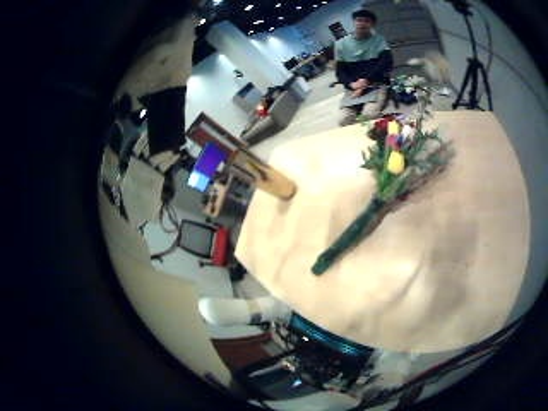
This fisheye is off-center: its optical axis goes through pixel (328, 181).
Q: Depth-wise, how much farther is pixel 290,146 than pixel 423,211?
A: 51 cm
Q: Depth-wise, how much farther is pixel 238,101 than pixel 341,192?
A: 274 cm
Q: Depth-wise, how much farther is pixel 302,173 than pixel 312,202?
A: 11 cm
